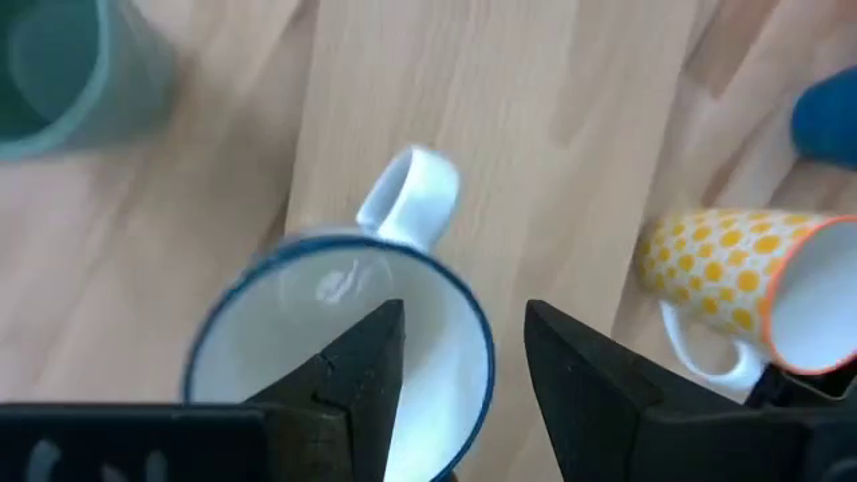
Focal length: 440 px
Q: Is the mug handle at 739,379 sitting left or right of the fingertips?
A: right
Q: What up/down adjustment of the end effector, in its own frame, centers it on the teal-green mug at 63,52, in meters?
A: up by 0.072 meters
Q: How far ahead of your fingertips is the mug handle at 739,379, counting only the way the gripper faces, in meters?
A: 0.099 meters
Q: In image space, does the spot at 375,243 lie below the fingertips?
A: no
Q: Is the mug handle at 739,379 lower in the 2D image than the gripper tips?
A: yes
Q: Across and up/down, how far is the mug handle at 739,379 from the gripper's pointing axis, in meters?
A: right by 0.158 meters; down by 0.093 meters
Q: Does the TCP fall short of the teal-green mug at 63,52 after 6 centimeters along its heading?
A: yes
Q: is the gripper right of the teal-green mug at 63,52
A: yes
